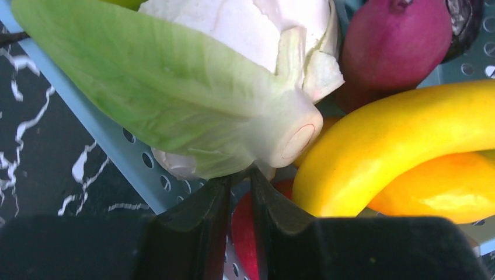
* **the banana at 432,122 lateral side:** right
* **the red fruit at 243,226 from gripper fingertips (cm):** 3.0
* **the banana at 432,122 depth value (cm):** 10.5
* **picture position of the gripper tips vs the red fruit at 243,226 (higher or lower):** higher
